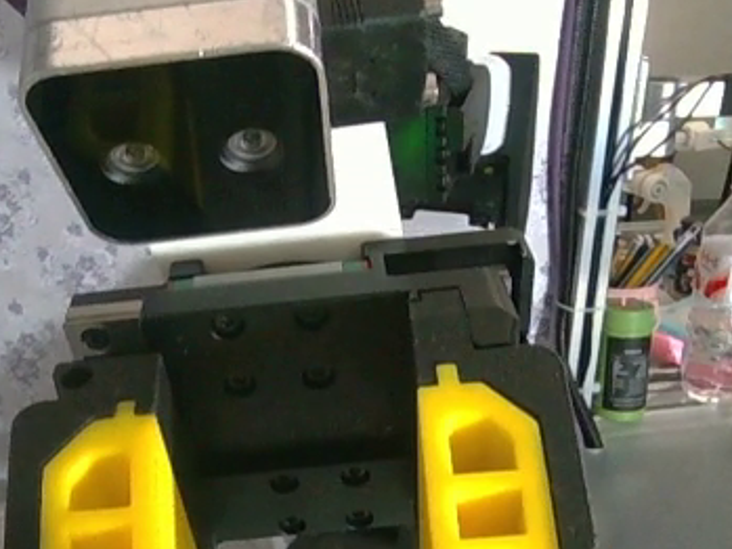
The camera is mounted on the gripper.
### the depth at the spot at pixel (569, 74), in m? Format: JSON
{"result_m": 0.678}

### Could you estimate how far the spot at pixel (475, 443) is from the camera, in m? Format: JSON
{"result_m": 0.139}

### Not the pixel distance, the real one: how far is the spot at pixel (32, 355) from the spot at pixel (489, 296), in m? Format: JSON
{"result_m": 0.625}

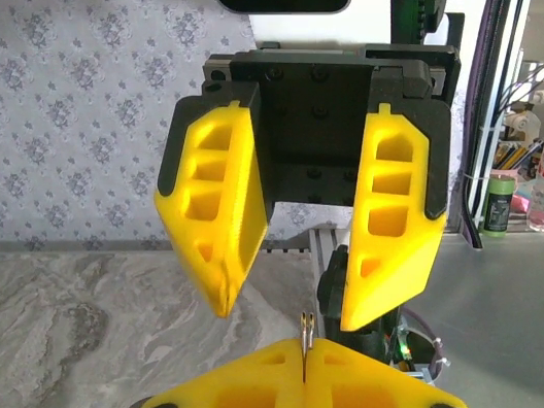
### the depth at the spot at pixel (34, 197), in m? Format: JSON
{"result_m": 0.778}

### Could you estimate how far the spot at pixel (58, 332) is from the camera, in m? Format: JSON
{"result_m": 0.554}

### Not the pixel distance, the real one: how far is the spot at pixel (13, 406) from the spot at pixel (54, 26), in m? Format: JSON
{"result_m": 0.537}

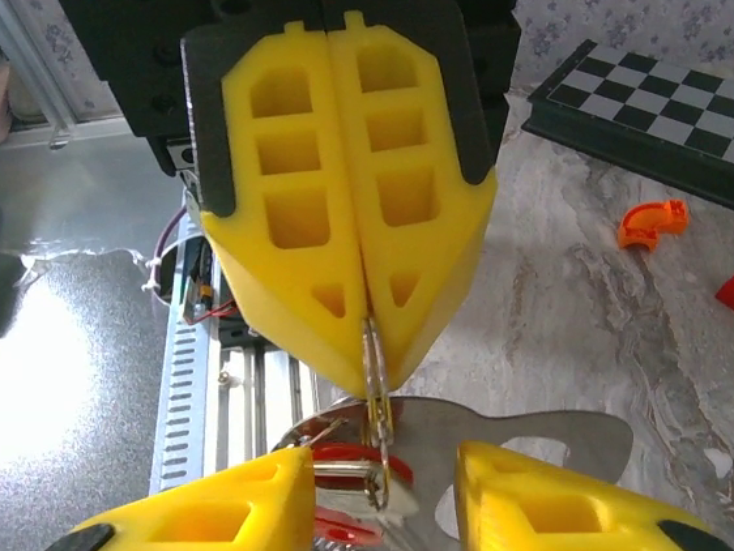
### the depth at the spot at pixel (717, 39), in m? Format: JSON
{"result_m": 0.752}

### Could you estimate how far the spot at pixel (619, 107) is from the camera, in m? Format: JSON
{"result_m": 0.584}

### Not the pixel distance, the real one: how far is the spot at pixel (619, 107) from the spot at pixel (244, 404), in m? Format: JSON
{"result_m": 0.523}

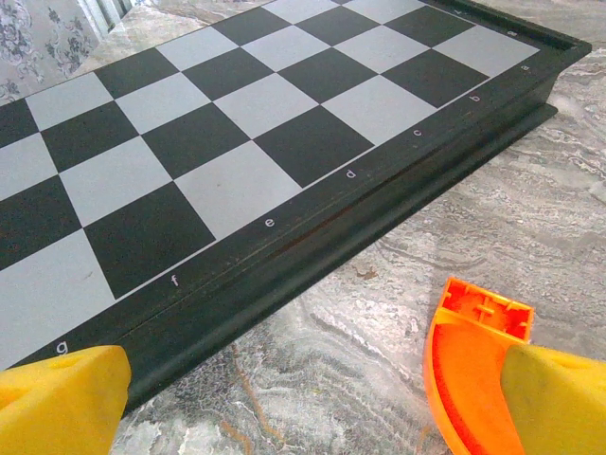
### the depth at the spot at pixel (18, 379), in m? Format: JSON
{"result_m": 0.074}

### Could you estimate how far the spot at pixel (575, 19) is from the camera, in m? Format: JSON
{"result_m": 0.296}

### Not the pixel distance, the real one: how far is the spot at pixel (18, 379) from the spot at pixel (540, 251), in m? Format: JSON
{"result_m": 0.193}

